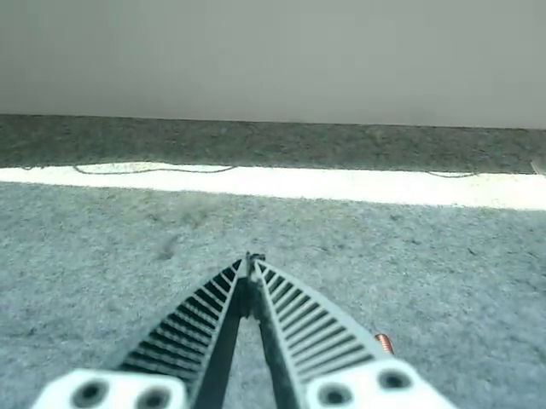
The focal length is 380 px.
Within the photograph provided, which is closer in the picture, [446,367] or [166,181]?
[446,367]

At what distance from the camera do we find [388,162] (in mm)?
400

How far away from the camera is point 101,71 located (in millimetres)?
433

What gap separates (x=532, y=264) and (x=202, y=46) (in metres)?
0.368

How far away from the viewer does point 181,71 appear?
0.432 metres

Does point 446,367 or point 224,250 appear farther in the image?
point 224,250

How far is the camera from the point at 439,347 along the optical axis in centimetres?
23.4

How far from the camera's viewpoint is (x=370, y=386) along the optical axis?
0.072 meters

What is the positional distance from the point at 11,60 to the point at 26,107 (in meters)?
0.056

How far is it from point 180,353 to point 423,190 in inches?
12.74

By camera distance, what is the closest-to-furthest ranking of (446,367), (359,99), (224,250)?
(446,367) → (224,250) → (359,99)

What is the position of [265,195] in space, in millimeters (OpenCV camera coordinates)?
(-7, -8, 349)

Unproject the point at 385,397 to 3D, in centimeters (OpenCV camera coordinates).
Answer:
(2.0, 3.5, 6.9)

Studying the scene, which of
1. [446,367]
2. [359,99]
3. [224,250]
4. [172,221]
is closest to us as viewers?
[446,367]

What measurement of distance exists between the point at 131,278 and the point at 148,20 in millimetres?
277

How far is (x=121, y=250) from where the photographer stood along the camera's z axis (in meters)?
0.290

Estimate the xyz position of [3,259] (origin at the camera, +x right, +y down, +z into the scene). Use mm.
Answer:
(-196, 40, 280)

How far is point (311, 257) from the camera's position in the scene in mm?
288

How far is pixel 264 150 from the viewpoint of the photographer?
0.412m

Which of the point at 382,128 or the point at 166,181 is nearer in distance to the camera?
the point at 166,181

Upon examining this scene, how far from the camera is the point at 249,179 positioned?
36.8cm

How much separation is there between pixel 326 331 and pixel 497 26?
1.425 feet

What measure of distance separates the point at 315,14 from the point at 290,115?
11.2 cm
